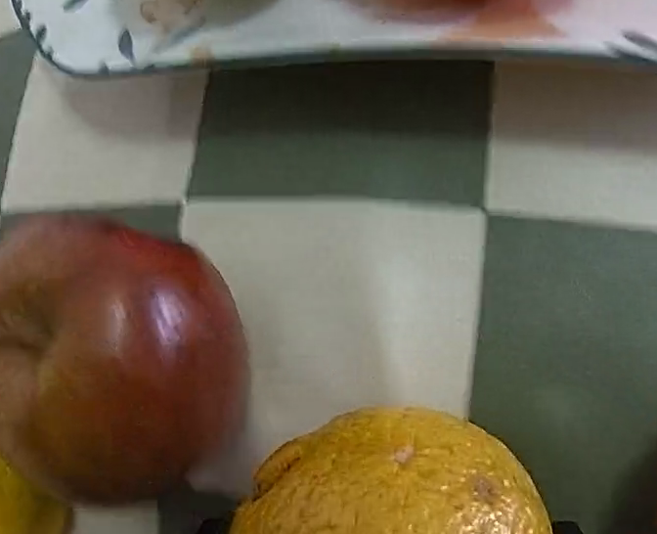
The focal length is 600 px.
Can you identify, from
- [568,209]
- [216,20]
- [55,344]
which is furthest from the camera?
[216,20]

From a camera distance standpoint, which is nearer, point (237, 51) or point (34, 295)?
point (34, 295)

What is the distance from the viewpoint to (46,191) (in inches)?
7.20

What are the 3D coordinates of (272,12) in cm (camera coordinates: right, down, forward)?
(-1.6, -6.8, 15.0)

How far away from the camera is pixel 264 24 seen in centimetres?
14.7

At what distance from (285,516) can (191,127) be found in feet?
0.39

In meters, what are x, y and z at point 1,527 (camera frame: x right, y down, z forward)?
(-0.088, 0.063, 0.130)

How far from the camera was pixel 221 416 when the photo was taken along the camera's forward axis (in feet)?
0.39

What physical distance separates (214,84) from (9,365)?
0.10 m

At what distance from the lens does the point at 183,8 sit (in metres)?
0.16

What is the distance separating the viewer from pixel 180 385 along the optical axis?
0.11 meters

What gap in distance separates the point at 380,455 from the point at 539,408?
5.8cm

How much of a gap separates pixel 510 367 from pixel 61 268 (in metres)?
0.10

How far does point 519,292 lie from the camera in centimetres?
13.2

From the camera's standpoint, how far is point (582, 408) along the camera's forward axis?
12.3 centimetres

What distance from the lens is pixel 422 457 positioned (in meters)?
0.08

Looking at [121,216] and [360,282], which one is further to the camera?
[121,216]

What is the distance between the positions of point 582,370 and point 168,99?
135mm

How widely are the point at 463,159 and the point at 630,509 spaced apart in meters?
0.09

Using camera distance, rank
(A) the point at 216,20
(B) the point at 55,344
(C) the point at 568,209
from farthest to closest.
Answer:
(A) the point at 216,20
(C) the point at 568,209
(B) the point at 55,344

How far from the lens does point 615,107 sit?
0.13 metres

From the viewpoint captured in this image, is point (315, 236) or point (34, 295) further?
point (315, 236)

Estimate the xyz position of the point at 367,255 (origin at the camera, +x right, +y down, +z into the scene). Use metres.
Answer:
(0.009, -0.003, 0.144)
